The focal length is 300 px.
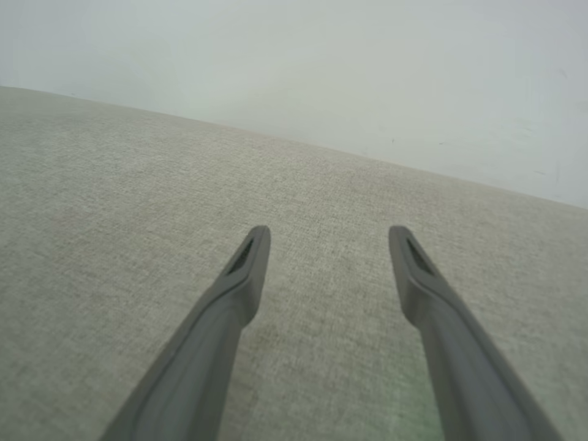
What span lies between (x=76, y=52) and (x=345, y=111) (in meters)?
0.554

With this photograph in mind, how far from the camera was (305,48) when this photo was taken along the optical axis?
42.7 cm

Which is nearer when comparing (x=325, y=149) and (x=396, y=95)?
(x=325, y=149)

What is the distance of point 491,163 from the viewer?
15.80 inches

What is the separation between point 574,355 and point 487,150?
36.7 cm

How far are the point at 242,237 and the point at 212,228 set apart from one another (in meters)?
0.017

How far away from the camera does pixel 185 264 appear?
0.137 m

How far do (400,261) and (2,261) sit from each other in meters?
0.164

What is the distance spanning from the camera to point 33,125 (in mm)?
275

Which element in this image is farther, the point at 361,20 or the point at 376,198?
the point at 361,20

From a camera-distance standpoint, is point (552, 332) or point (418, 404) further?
point (552, 332)

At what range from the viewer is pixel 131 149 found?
0.789 ft

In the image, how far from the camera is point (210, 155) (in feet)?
0.793

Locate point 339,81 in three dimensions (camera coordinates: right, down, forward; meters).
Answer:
(0.066, -0.205, 0.432)

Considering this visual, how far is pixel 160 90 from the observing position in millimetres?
569

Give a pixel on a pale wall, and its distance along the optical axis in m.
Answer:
(363,74), 0.413 m

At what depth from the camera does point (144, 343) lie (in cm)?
10.6

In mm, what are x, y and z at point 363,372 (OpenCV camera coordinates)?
(24, 52, 99)
